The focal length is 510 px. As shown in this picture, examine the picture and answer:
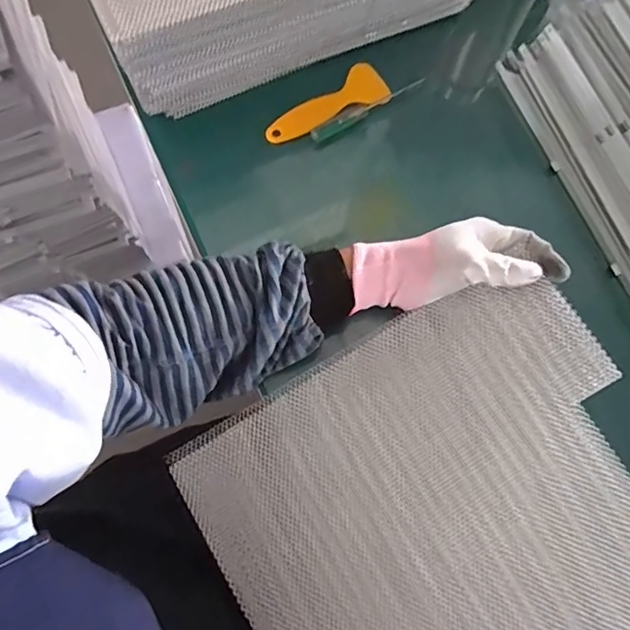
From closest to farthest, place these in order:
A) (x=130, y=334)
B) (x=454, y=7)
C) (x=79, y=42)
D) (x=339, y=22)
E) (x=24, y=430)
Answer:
(x=24, y=430) → (x=130, y=334) → (x=339, y=22) → (x=454, y=7) → (x=79, y=42)

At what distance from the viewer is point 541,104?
48.8 centimetres

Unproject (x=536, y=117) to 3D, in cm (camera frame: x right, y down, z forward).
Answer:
(21.0, -18.7, 48.1)

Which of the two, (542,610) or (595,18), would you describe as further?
(595,18)

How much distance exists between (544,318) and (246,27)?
0.33 meters

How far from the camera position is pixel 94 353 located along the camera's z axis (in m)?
0.30

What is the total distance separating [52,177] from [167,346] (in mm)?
371

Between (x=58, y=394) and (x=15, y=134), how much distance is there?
413 mm

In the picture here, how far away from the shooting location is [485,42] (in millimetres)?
678

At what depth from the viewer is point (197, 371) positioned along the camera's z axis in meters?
0.37

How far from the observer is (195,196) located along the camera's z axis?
0.57m

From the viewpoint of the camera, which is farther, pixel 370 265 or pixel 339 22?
pixel 339 22

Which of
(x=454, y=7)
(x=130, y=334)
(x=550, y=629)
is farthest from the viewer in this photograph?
(x=454, y=7)

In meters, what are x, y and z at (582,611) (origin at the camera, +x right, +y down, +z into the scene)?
(0.203, 0.225, 0.384)

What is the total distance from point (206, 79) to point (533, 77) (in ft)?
1.02

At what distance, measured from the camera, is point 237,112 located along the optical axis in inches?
19.82

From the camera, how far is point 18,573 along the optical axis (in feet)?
0.78

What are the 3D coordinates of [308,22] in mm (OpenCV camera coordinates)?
(-6, -253, 438)

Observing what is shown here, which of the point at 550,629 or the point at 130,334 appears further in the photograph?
the point at 550,629

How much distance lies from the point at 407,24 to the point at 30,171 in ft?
1.45

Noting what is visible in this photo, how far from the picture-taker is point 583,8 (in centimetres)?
48.3

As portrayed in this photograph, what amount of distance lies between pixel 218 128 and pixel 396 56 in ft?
0.67

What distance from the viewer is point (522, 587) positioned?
0.40 m
